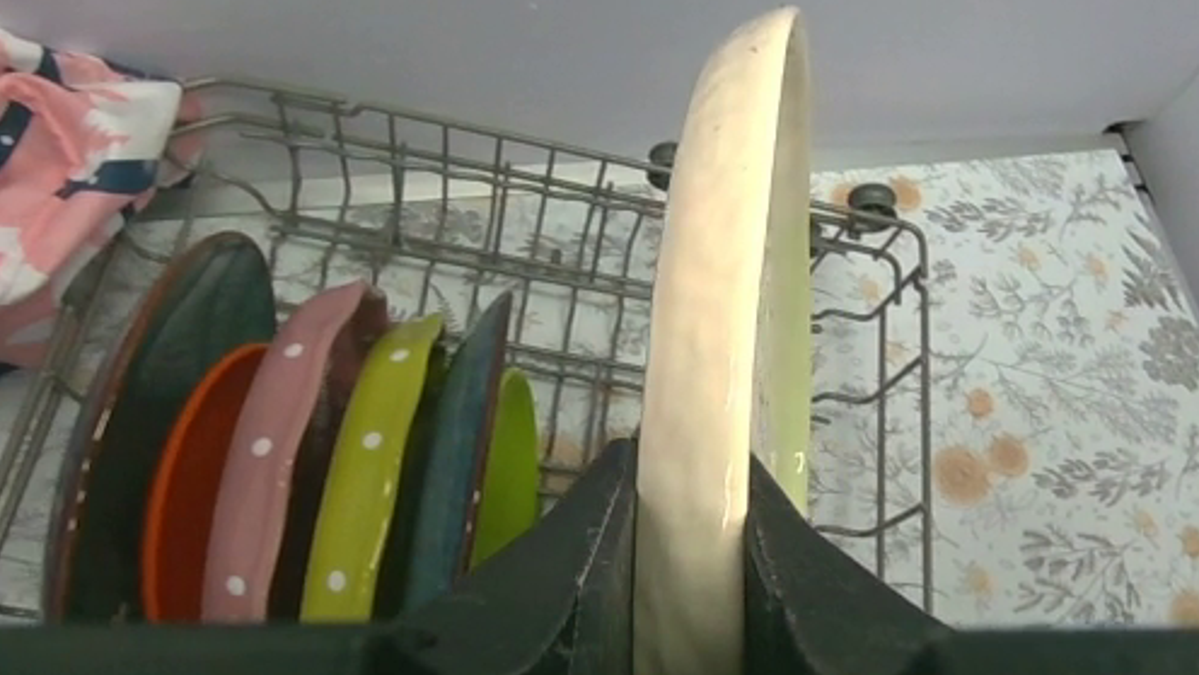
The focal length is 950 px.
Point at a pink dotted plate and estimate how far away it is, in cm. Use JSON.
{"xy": [286, 429], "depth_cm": 32.6}
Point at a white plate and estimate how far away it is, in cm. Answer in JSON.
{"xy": [726, 381], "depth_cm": 11.3}
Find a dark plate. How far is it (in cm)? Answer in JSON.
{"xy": [206, 308], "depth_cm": 37.1}
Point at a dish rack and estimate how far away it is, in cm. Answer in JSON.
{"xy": [448, 211], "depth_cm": 58.9}
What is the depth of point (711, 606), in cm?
11.1
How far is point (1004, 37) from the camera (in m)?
0.62
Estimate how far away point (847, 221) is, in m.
0.56
